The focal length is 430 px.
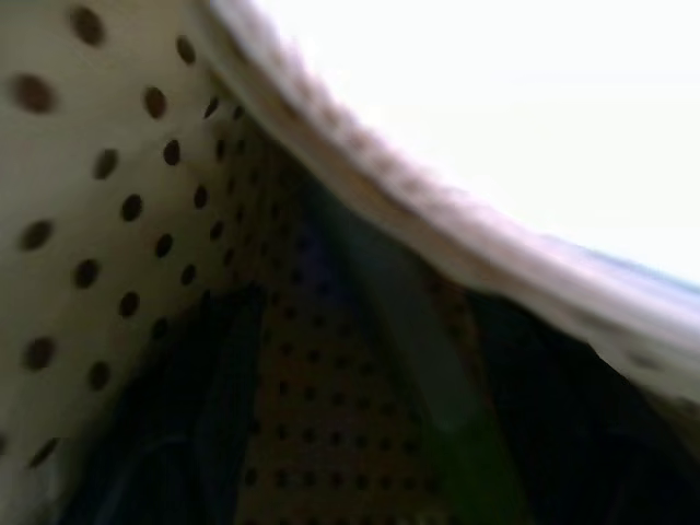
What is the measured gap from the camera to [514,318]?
0.072m

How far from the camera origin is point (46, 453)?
0.188 feet

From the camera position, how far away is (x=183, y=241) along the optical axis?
0.252 feet

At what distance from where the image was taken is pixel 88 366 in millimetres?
61

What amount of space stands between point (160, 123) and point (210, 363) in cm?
3.9

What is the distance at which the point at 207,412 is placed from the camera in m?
0.063

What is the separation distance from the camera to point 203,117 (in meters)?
0.074

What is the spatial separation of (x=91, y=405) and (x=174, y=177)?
0.037 m

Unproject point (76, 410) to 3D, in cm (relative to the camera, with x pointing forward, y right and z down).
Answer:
(6.0, -3.8, 2.1)

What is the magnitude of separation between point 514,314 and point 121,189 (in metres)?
0.065

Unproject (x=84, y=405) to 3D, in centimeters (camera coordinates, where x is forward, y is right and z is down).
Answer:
(6.1, -3.7, 2.1)

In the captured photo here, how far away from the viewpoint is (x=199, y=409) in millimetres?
62

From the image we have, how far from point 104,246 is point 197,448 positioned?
3.2 centimetres

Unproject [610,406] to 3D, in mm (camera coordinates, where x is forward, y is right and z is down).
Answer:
(60, 38, 21)

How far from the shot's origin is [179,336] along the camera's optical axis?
0.078 metres

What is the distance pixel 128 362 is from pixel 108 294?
1.2cm

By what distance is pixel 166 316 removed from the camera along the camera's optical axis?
7.5 centimetres
